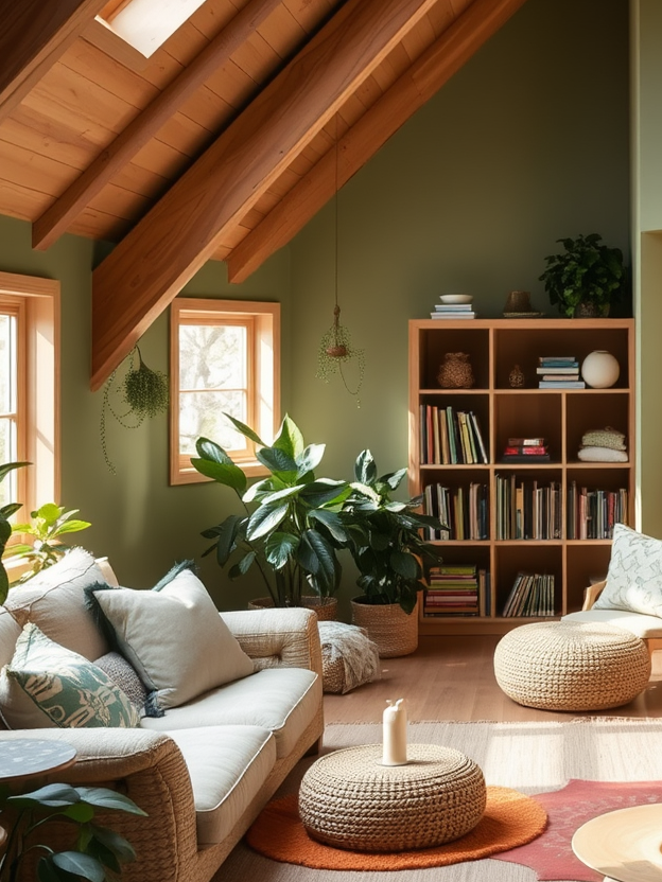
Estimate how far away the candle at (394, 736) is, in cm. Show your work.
Opposite edges: (395, 699), (394, 765)
True size: about 20.8 cm
Size in the image = sqrt((395 - 394)^2 + (765 - 699)^2) = 66 px
Focal length: about 1320 px
Depth = focal length * true size / size in the image = 1320 * 20.8 / 66 = 416.0 cm
